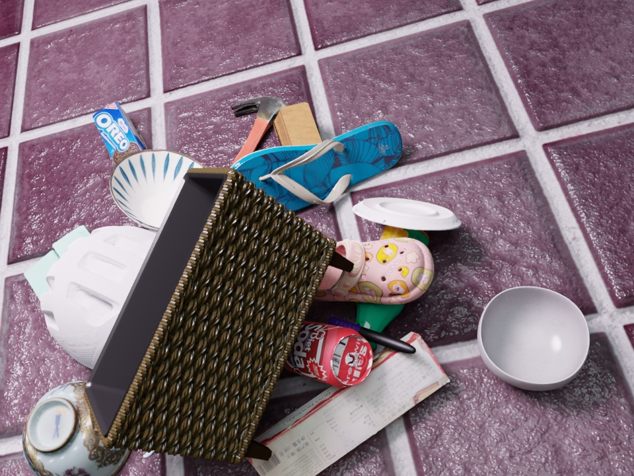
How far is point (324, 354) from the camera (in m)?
0.768
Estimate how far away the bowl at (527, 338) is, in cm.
78.5
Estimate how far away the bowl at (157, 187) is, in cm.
98.5
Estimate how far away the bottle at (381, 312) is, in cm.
85.9
